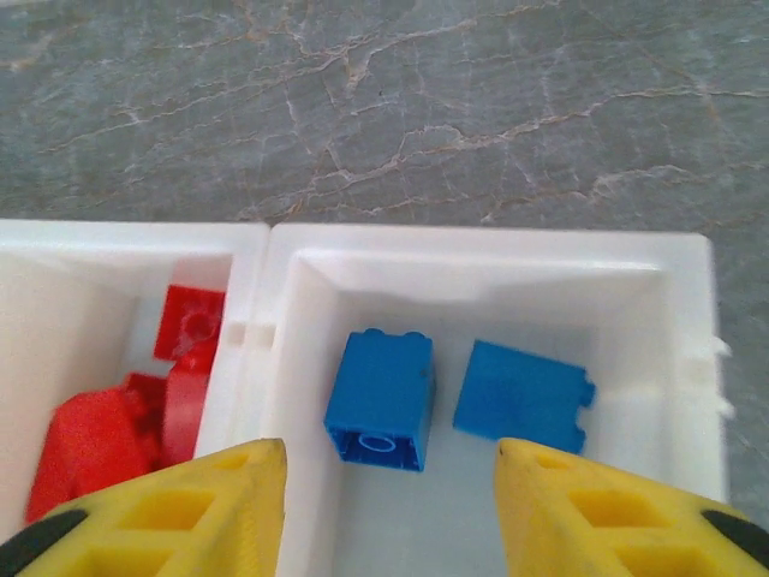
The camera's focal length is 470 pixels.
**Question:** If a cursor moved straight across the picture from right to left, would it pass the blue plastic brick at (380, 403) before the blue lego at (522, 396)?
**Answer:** No

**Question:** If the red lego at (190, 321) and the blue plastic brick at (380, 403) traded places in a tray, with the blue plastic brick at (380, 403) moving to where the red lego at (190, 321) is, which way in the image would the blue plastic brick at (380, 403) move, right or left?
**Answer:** Left

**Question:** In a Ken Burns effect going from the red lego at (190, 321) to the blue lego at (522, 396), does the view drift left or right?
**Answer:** Right

